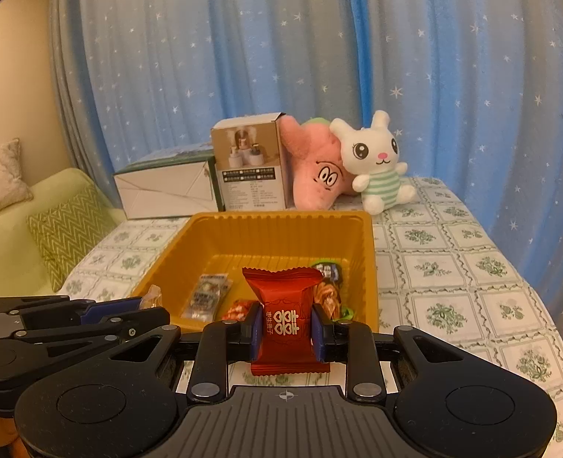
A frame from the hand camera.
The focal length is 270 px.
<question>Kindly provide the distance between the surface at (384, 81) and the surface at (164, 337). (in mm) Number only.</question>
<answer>680</answer>
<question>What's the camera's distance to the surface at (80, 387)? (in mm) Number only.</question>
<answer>46</answer>
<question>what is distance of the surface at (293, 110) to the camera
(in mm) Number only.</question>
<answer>750</answer>
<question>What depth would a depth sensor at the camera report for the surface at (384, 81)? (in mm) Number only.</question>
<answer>562</answer>
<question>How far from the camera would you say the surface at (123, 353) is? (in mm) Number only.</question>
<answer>68</answer>
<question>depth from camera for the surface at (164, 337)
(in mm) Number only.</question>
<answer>81</answer>
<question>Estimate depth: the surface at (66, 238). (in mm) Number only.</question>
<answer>949</answer>
